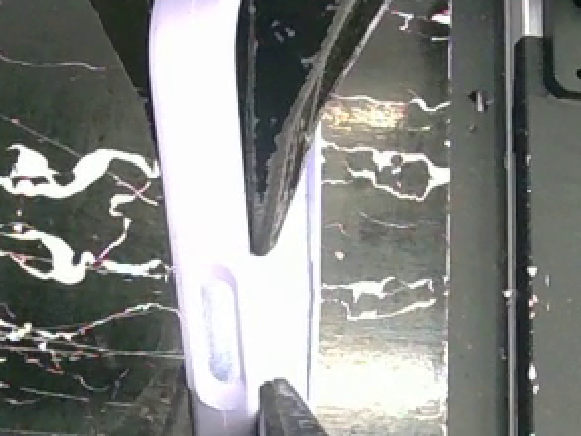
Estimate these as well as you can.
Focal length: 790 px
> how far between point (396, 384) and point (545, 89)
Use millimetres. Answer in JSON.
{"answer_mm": 172}
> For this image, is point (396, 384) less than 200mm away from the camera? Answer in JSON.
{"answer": false}
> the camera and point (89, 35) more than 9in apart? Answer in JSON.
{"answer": true}
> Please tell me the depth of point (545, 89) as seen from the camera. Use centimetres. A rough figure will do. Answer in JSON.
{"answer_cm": 42}
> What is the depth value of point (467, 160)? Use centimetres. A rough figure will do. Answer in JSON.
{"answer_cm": 41}
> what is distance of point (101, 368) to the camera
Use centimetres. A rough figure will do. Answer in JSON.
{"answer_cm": 34}
